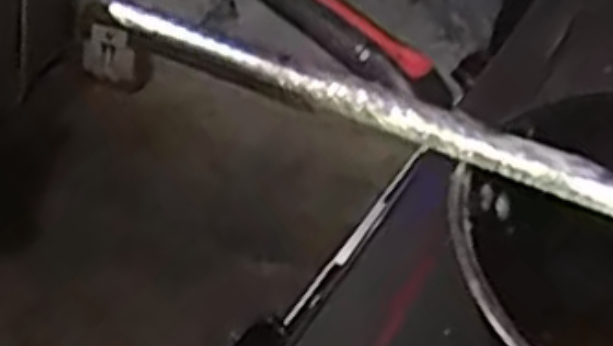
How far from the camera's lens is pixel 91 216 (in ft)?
6.729

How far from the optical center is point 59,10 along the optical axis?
2.218m

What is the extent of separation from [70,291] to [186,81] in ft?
1.939

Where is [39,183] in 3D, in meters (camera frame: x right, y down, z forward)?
(-0.532, 0.018, 2.077)

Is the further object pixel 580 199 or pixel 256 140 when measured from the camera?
pixel 256 140

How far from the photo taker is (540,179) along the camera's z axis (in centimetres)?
46.1

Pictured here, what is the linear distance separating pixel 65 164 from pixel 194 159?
0.267 metres

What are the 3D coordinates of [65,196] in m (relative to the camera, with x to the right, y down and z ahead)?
(-0.478, 0.044, 2.074)

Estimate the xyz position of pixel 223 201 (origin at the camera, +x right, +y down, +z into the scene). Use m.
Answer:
(-0.167, 0.057, 2.130)

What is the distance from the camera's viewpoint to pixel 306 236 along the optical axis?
204.3 centimetres

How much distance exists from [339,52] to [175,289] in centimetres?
145.6

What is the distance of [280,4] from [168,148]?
171.7 cm

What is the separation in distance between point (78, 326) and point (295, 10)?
1.412m

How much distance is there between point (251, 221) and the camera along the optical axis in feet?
6.852

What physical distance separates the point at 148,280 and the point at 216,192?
291mm

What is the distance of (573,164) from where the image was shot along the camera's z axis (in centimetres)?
45.7

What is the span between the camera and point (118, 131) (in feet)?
7.246

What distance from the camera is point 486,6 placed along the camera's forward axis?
6.454 ft

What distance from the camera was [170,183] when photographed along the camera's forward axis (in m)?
2.142
